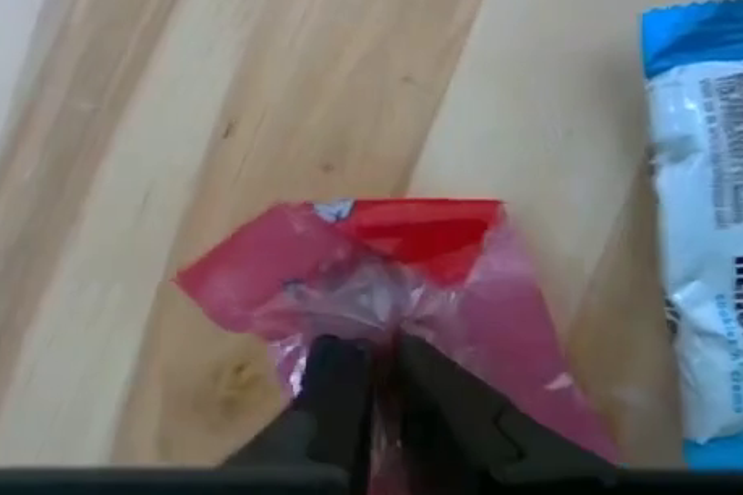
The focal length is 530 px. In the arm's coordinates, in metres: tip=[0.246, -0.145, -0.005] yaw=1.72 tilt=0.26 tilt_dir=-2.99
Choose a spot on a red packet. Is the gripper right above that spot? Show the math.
Red packet: pixel (379, 279)
Spot straight below the gripper: (383, 353)
Error right in the image ≈ -0.001 m
Error up in the image ≈ 0.017 m
Image right, in the arm's axes = (cos(yaw), sin(yaw)) = (cos(1.72), sin(1.72)) = (-0.149, 0.989)
Image up, in the arm's axes = (-sin(yaw), cos(yaw)) = (-0.989, -0.149)
Move = error right × image right + error up × image up = -0.001 × (-0.149, 0.989) + 0.017 × (-0.989, -0.149) = (-0.017, -0.004) m
New position = tip + move = (0.246, -0.145) + (-0.017, -0.004) = (0.229, -0.149) m
Length of the move = √((-0.017)² + (-0.004)²) = 0.017 m
Lined up (within 0.02 m)? 0.017 < 0.02, so yes
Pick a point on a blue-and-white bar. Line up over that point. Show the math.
Blue-and-white bar: pixel (737, 262)
Spot straight below the gripper: (383, 353)
Error right in the image ≈ 0.064 m
Error up in the image ≈ 0.021 m
Image right, in the arm's axes = (cos(yaw), sin(yaw)) = (cos(1.72), sin(1.72)) = (-0.149, 0.989)
Image up, in the arm's axes = (-sin(yaw), cos(yaw)) = (-0.989, -0.149)
Move = error right × image right + error up × image up = 0.064 × (-0.149, 0.989) + 0.021 × (-0.989, -0.149) = (-0.030, 0.060) m
New position = tip + move = (0.246, -0.145) + (-0.030, 0.060) = (0.216, -0.085) m
Length of the move = √((-0.030)² + 0.060²) = 0.067 m
Lined up to begin with (within 0.02 m)? 0.067 ≥ 0.02, so no
